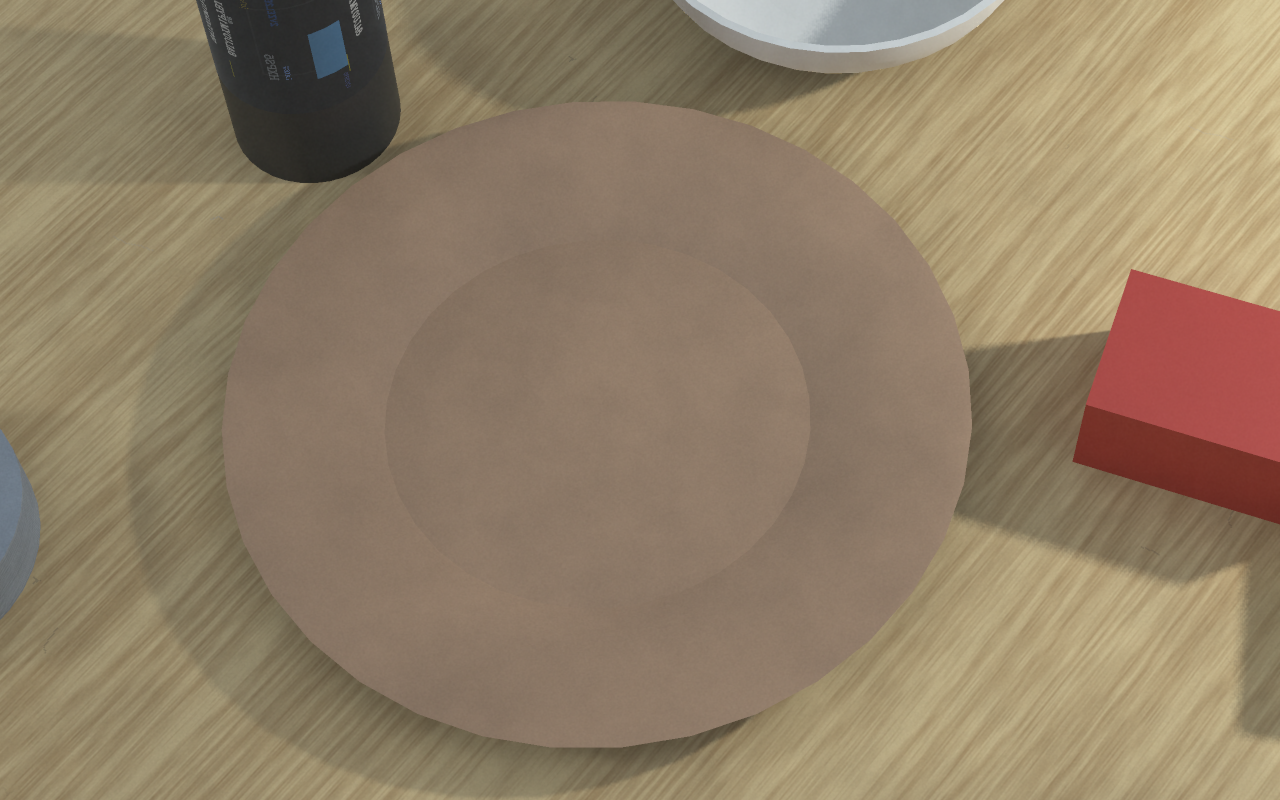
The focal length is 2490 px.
Work out how far the plate at pixel column 597, row 424 is from the point at column 657, row 389.
(A) 13mm
(B) 24mm
Answer: (B) 24mm
Please report the distance between the lens and the plate at pixel column 597, row 424.
(A) 513mm
(B) 817mm
(C) 1300mm
Answer: (B) 817mm
How far off is the point at column 1031, row 722 from whoever took this picture?
(A) 762mm
(B) 511mm
(C) 1138mm
Answer: (A) 762mm
does the point at column 437, row 30 sit further than 2000mm away from the lens
(A) No
(B) Yes
Answer: (A) No
